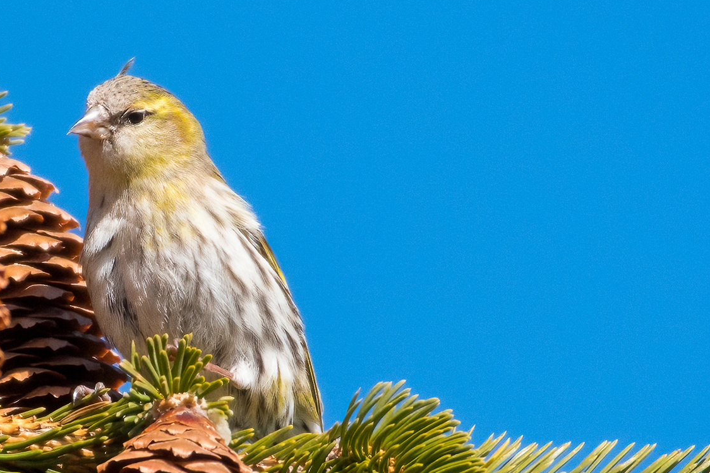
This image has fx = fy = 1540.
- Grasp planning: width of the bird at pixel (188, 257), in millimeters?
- Probably around 42 millimeters.
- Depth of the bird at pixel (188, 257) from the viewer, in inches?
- It's roughly 13.5 inches from the lens.
